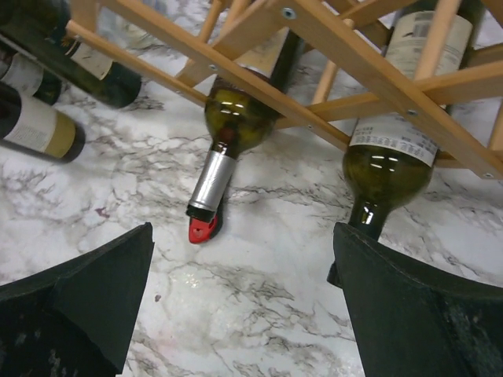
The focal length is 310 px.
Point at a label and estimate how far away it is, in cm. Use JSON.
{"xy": [388, 131], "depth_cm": 24.1}
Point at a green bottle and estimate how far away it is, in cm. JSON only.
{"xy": [32, 23], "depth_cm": 30.3}
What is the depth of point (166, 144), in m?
0.427
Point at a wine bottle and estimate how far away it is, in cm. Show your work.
Pixel: (34, 126)
Edge pixels: (26, 148), (46, 104)
Size in pixels = √((46 - 26)² + (148 - 104)²) = 48 px
Actual size ≈ 6.4 cm
Distance from the camera = focal length × actual size / size in pixels = 310 × 6.4 / 48 = 41.3 cm
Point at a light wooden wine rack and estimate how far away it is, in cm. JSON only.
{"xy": [327, 31], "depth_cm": 15.2}
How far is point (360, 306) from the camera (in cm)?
11.2
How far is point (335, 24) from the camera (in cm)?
15.0
